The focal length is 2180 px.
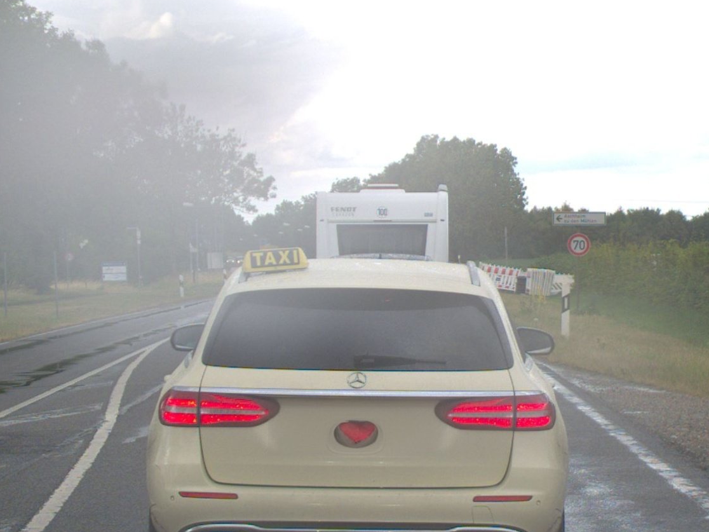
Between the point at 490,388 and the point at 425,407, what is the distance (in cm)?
27

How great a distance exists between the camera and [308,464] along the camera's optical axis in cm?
867

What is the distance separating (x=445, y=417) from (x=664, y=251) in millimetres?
56417

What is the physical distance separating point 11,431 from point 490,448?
1058cm

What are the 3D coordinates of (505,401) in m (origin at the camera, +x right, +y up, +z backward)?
(0.60, -0.54, -8.68)

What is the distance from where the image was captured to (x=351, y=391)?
8.64m

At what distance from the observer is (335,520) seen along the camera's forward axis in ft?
28.1

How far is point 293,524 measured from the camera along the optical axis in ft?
28.2

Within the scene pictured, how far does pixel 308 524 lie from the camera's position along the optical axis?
860cm

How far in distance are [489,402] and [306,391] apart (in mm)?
733

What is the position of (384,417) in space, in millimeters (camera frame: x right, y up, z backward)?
(118, -604, -8712)

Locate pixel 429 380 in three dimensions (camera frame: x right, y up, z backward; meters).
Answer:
(0.30, -0.45, -8.70)

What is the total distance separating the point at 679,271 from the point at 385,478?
5221 cm

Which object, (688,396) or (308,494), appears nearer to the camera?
(308,494)

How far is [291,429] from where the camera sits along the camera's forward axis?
8.65 m

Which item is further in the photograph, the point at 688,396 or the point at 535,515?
the point at 688,396

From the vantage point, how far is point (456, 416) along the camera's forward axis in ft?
28.4

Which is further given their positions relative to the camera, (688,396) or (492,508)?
(688,396)

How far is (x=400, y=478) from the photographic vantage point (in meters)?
8.64

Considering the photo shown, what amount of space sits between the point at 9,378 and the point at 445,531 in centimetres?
1937

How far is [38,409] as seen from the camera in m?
21.0
